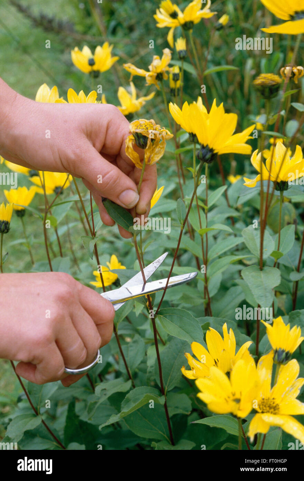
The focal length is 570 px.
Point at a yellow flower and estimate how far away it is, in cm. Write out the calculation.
Position in the image: (215, 354)
Edge pixels: (181, 371), (249, 340)
Apparent span = sqrt((249 - 181)**2 + (371 - 340)**2) = 75 px
Physical span ~ 5.7 cm
Distance = focal length * physical span / apparent span = 570 * 5.7 / 75 = 43.3 cm
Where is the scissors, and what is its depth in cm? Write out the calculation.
Position in the image: (137, 291)
Edge pixels: (64, 369), (167, 254)
Apparent span = sqrt((167 - 64)**2 + (369 - 254)**2) = 154 px
Physical span ~ 13.2 cm
Distance = focal length * physical span / apparent span = 570 * 13.2 / 154 = 48.9 cm
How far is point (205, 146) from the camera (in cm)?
45.6
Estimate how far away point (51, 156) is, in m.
0.507
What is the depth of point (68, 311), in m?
0.427
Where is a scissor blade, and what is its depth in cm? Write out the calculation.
Position in the image: (145, 288)
Edge pixels: (105, 298), (197, 274)
Apparent span = sqrt((197 - 105)**2 + (298 - 274)**2) = 95 px
Physical span ~ 8.0 cm
Distance = focal length * physical span / apparent span = 570 * 8.0 / 95 = 48.0 cm
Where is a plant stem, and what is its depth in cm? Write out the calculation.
Position in the image: (180, 237)
Edge pixels: (155, 315), (201, 162)
Apparent span = sqrt((201 - 155)**2 + (315 - 162)**2) = 160 px
Physical span ~ 12.5 cm
Distance = focal length * physical span / apparent span = 570 * 12.5 / 160 = 44.5 cm
